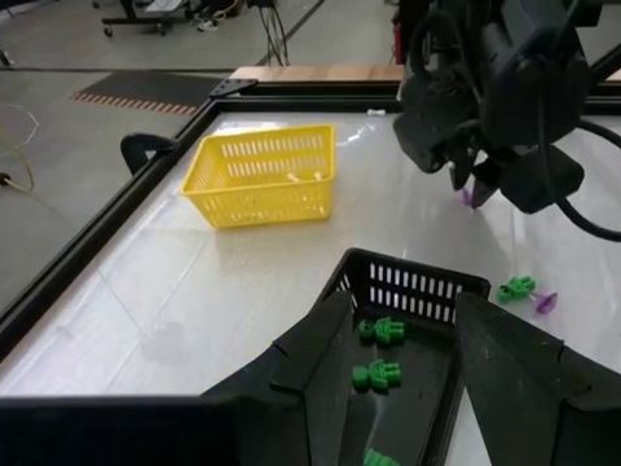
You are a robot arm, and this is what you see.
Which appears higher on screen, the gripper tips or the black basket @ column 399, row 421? the gripper tips
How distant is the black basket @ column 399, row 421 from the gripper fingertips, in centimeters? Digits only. 20.0
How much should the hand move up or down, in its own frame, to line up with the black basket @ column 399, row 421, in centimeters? down by 15.6
